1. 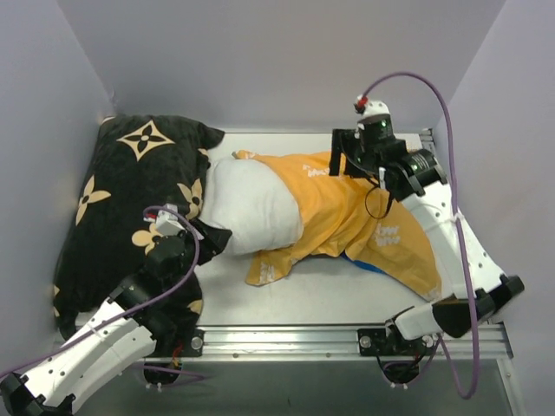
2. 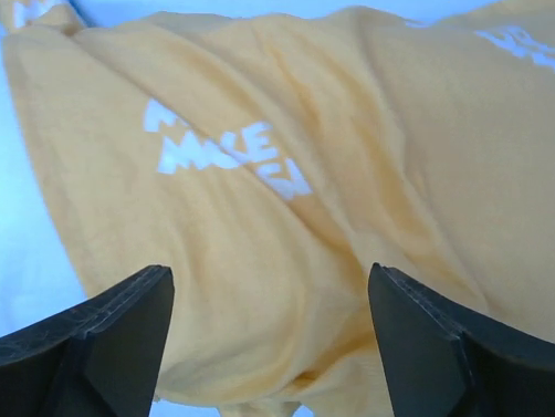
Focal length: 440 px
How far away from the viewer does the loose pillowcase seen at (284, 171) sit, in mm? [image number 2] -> About 254mm.
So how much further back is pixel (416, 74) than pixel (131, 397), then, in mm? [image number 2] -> About 169mm.
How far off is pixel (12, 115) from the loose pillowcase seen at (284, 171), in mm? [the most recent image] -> About 182mm.
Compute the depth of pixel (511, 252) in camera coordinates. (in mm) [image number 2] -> About 270mm.
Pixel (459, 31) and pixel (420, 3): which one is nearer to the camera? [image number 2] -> Pixel (459, 31).
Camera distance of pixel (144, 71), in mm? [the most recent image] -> About 281mm.
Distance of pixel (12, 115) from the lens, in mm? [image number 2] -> About 277mm.
